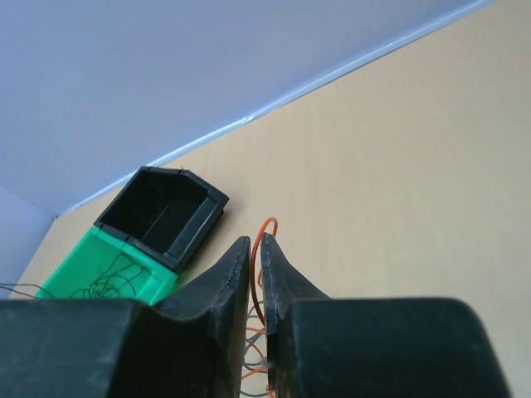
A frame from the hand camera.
1. Is the black plastic bin at x=164, y=211 leftwards compared to the claw?
Yes.
2. How far does the TCP still need to travel forward to reach the level of the green plastic bin at x=104, y=267?
160 mm.
3. Looking at the image, how far left or right of the fingertips is the green plastic bin at x=104, y=267?
241 mm to the left.
4. How far in the gripper's pointing direction does the black plastic bin at x=164, y=211 lie beyond the fingertips?
263 mm.
